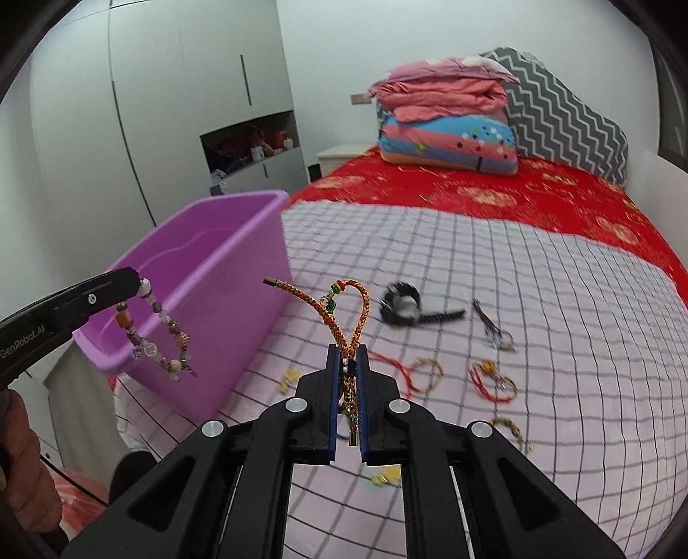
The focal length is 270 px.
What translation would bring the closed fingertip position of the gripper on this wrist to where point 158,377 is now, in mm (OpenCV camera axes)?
(-192, 50, 81)

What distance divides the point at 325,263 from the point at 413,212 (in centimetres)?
31.1

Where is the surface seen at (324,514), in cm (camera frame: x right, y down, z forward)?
(-2.3, 23.5, 20.7)

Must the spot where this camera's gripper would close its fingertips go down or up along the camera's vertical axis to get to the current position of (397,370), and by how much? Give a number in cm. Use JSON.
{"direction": "down", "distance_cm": 6.7}

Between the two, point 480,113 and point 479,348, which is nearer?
point 479,348

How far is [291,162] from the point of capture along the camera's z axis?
2165 mm

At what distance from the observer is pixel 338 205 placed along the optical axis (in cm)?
78.8

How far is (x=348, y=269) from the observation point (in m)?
0.517

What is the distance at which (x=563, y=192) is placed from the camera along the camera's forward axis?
81.1 centimetres

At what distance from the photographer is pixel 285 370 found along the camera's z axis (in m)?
0.355

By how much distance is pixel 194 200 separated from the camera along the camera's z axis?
143.9cm

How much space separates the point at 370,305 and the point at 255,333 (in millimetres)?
192

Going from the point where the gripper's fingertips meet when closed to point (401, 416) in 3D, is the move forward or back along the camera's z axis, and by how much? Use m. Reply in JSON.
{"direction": "back", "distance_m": 0.056}

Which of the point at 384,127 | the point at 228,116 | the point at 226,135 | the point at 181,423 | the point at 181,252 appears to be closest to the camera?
the point at 181,423

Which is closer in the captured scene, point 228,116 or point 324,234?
point 324,234

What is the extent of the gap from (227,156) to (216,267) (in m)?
2.006

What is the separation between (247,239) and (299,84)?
2308 millimetres

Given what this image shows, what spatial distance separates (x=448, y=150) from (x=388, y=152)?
276 millimetres

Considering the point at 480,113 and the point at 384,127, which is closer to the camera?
the point at 480,113

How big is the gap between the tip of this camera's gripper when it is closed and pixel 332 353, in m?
0.019

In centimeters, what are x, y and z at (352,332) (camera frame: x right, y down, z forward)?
(1.1, 5.9, 39.9)

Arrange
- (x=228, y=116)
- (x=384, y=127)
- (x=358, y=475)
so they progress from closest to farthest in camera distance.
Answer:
(x=358, y=475)
(x=384, y=127)
(x=228, y=116)

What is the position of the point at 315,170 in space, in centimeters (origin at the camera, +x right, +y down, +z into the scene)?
(-25.7, -105.9, 209.8)

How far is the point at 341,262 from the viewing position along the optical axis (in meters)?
0.537

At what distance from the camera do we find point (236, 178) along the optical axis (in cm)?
170.6

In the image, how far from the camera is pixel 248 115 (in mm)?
1568

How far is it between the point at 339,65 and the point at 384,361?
224.2 centimetres
